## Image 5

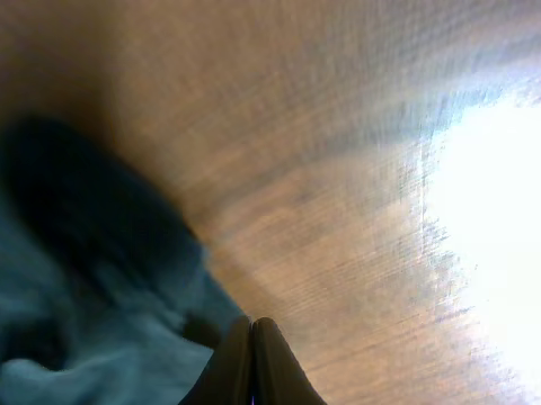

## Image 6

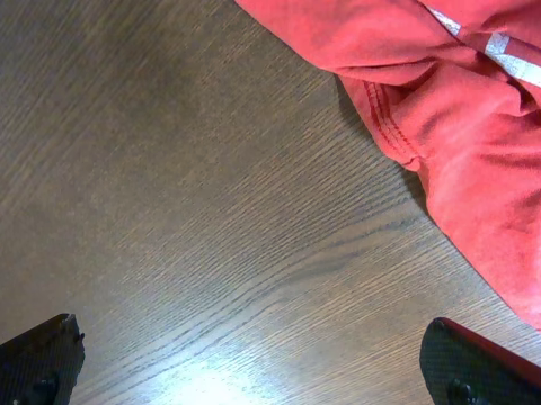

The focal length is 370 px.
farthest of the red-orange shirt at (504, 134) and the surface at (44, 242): The surface at (44, 242)
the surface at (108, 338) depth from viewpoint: 28.9 cm
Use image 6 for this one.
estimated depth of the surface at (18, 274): 27.7 cm
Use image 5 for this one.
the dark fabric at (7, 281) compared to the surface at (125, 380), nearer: The dark fabric at (7, 281)
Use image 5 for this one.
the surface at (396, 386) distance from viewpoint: 15.3 cm
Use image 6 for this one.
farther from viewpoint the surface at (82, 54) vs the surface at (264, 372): The surface at (264, 372)
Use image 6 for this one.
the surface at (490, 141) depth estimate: 19.1 cm
